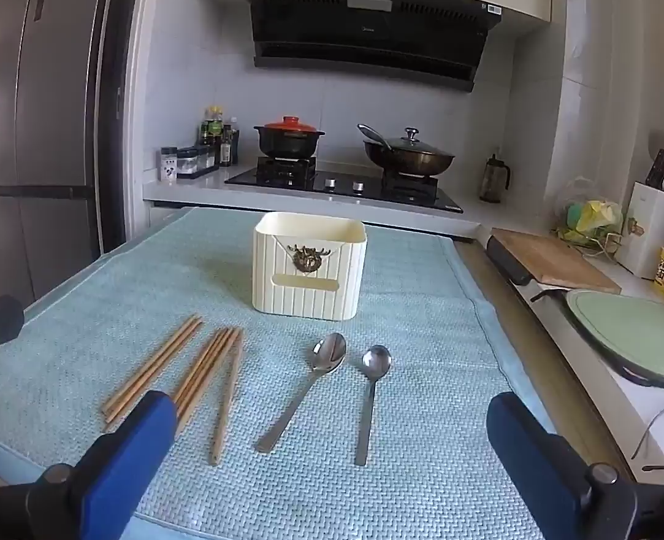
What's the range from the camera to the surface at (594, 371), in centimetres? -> ~40.4 cm
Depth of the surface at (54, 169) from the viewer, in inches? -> ~40.2 in
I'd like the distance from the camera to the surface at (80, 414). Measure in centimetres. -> ~31.7 cm
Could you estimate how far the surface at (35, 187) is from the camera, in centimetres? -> ~105.3 cm
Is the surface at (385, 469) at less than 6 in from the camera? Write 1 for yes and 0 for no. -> 0
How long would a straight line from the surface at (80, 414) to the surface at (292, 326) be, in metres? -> ~0.317 m
